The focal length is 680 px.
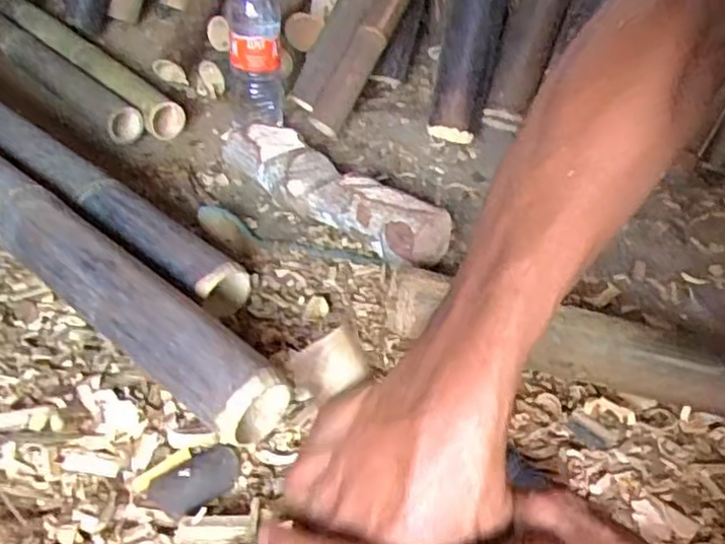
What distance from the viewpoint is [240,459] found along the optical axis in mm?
543

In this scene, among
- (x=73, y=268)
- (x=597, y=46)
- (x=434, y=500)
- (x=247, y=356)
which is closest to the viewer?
(x=434, y=500)

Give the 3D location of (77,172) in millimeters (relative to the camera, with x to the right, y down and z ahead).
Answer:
(-298, -105, 730)

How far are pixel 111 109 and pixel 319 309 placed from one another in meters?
0.453

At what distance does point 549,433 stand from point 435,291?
0.512 ft

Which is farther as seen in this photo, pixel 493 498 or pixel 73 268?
pixel 73 268

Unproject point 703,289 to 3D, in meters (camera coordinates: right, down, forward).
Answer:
(0.362, 0.019, 0.712)

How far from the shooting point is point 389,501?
274mm

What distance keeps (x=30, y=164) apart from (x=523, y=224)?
0.622 m

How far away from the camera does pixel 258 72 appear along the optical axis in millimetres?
902

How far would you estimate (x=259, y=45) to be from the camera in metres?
0.880

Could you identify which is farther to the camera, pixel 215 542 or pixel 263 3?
pixel 263 3

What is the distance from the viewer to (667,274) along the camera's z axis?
73.3 cm

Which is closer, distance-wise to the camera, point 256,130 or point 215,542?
point 215,542

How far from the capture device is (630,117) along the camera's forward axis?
11.93 inches

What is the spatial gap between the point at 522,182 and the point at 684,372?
334 millimetres

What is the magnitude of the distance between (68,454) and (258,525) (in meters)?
0.173

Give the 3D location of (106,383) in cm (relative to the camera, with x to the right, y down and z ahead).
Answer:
(-21.8, 9.5, 59.4)

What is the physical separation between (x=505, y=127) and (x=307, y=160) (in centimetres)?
30.4

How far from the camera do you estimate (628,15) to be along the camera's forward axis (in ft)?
1.013

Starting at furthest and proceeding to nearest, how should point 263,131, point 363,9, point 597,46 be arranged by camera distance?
point 363,9 → point 263,131 → point 597,46

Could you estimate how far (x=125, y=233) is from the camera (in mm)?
671

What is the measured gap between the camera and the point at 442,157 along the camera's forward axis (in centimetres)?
92.8
